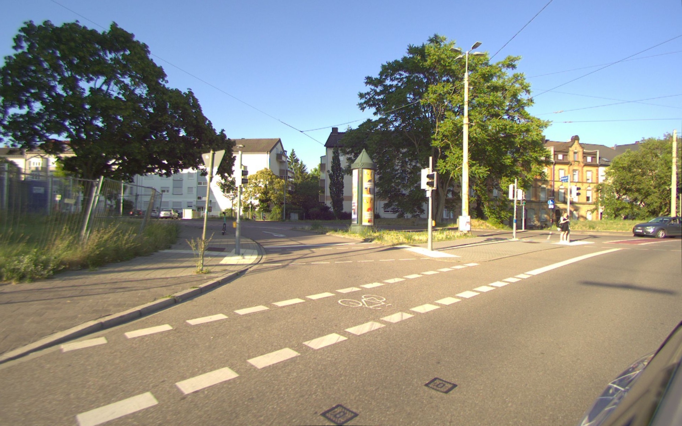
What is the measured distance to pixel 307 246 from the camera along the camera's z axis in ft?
49.8

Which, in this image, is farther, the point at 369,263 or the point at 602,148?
the point at 602,148

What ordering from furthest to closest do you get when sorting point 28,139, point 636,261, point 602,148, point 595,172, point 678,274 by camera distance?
1. point 602,148
2. point 595,172
3. point 28,139
4. point 636,261
5. point 678,274

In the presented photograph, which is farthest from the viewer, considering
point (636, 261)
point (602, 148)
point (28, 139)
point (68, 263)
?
point (602, 148)

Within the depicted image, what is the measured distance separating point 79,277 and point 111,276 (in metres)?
0.53

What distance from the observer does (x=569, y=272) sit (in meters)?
8.76

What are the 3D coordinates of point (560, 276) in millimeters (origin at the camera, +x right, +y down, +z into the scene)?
(5209, 1505, 8209)

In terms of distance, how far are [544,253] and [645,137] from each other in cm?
4959

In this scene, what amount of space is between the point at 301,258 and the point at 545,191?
61335 mm

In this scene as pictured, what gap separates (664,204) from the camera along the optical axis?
153ft

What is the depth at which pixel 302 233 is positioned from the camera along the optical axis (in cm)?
2240

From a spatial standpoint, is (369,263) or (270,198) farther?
(270,198)

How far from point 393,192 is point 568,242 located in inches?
1060

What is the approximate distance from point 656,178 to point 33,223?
61.1 metres

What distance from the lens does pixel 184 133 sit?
77.9 feet

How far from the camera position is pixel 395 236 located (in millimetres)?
19292

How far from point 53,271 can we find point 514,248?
45.5ft

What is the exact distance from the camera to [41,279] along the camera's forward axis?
658 centimetres

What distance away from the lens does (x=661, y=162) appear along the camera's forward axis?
4404cm

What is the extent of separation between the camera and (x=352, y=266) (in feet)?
30.9

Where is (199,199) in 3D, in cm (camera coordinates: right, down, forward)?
(-2662, -177, 6867)

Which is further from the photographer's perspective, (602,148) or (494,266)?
(602,148)

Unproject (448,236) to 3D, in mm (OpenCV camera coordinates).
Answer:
(5925, 1421, 18710)
